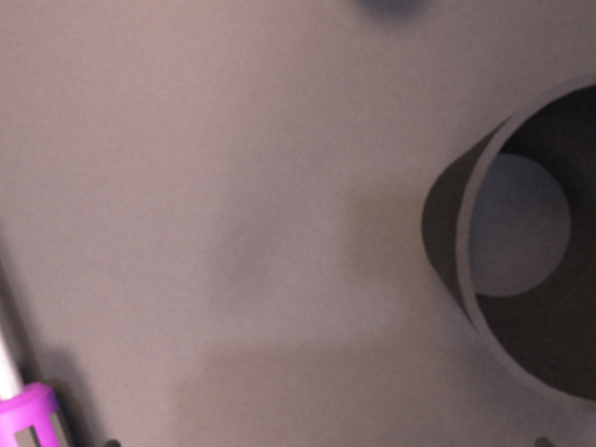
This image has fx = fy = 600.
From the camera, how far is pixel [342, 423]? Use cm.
23.5 centimeters
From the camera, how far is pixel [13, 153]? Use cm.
22.4 centimeters
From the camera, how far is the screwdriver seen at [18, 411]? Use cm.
20.5 centimeters
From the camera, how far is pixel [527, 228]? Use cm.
23.0 centimeters
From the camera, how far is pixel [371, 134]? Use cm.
22.9 centimeters
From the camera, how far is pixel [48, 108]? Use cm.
22.3 centimeters
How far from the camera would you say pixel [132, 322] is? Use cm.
22.9 centimeters
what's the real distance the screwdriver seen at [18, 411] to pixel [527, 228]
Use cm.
19.4 centimeters
